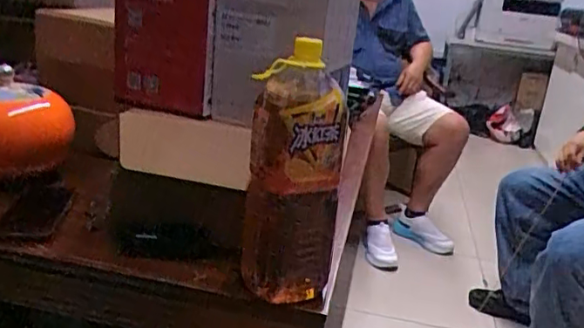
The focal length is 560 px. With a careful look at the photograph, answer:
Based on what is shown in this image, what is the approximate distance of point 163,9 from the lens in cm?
75.9

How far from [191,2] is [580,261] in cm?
129.0

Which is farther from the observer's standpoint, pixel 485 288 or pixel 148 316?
pixel 485 288

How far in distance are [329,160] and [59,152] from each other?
520 millimetres

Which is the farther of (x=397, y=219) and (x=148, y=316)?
(x=397, y=219)

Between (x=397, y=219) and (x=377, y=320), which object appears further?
(x=397, y=219)

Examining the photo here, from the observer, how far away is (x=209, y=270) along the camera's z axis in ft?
2.421

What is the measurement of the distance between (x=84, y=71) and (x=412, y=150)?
5.875 feet

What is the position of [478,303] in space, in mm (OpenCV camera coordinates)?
(721, 539, 2183)

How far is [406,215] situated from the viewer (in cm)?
265.1

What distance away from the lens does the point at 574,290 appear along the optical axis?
5.139 feet

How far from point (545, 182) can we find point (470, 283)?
585 mm

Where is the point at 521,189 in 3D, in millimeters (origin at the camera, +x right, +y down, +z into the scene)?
(781, 87, 1916)

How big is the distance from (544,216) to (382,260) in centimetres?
72.6

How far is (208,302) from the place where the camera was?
0.714 meters

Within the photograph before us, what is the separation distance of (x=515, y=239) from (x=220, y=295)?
146.1 cm

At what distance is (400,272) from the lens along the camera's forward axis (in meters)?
2.371

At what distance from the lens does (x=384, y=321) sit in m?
1.924

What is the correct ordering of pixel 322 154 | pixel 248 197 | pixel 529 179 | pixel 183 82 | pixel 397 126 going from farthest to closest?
pixel 397 126, pixel 529 179, pixel 183 82, pixel 248 197, pixel 322 154

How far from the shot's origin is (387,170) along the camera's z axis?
283.1cm

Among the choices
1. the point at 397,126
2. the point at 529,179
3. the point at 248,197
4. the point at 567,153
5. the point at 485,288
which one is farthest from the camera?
the point at 397,126

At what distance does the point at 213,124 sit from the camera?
0.764m

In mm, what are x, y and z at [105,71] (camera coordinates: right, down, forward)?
(-299, -149, 902)
